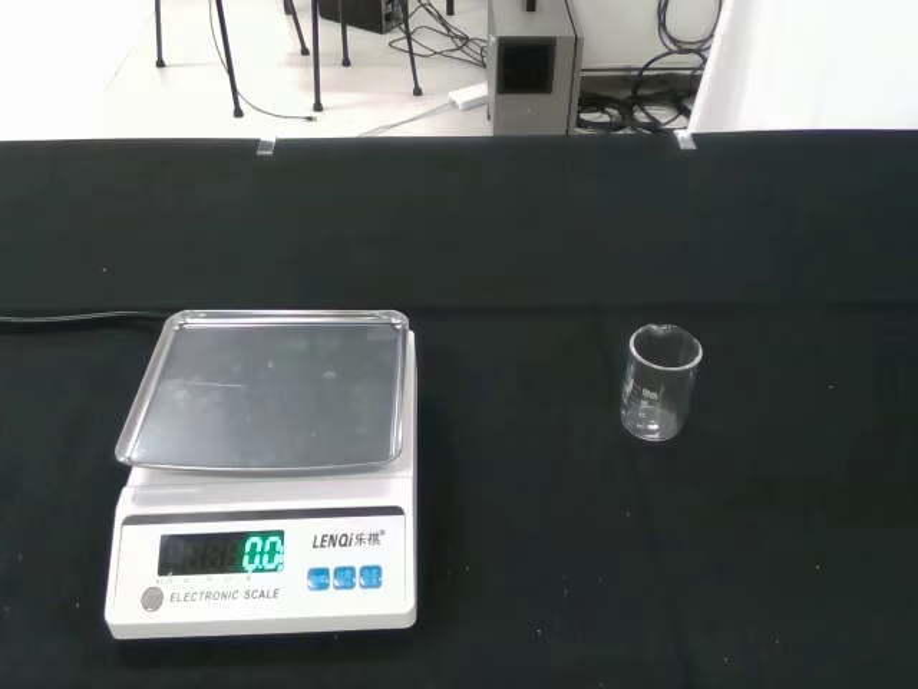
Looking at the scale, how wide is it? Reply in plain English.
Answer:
Looks like 7.3 inches.
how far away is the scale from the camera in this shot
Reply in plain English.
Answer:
Maybe 22.5 inches.
